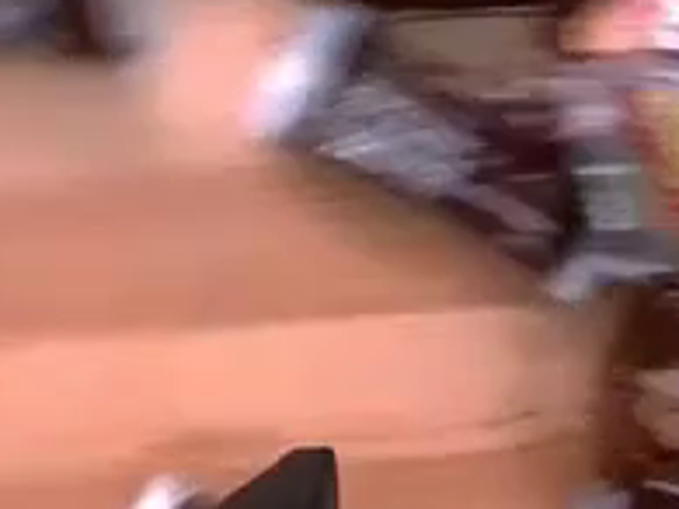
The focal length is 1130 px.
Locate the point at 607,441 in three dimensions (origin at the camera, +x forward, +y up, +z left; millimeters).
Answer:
(216, -37, -53)

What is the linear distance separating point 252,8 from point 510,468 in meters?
0.110

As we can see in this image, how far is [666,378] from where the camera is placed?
7.72 inches

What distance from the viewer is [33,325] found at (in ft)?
0.785

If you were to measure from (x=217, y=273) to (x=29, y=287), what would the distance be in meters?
0.039

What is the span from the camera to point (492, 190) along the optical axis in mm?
224

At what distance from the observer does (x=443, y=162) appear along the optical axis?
0.742 ft

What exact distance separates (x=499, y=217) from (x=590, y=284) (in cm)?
2.3

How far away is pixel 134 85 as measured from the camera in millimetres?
246

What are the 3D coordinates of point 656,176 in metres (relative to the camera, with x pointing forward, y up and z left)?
(0.198, 0.014, -0.057)

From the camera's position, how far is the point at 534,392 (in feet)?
0.733

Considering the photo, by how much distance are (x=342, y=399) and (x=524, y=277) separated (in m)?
0.044

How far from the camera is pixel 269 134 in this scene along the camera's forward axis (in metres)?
0.236

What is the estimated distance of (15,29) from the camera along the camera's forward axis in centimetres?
24.2

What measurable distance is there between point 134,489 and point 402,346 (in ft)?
0.199

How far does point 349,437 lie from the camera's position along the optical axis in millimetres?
226

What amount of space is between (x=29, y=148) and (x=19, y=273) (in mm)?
27

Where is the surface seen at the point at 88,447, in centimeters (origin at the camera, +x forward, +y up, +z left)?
(23.3, -3.9, 5.0)
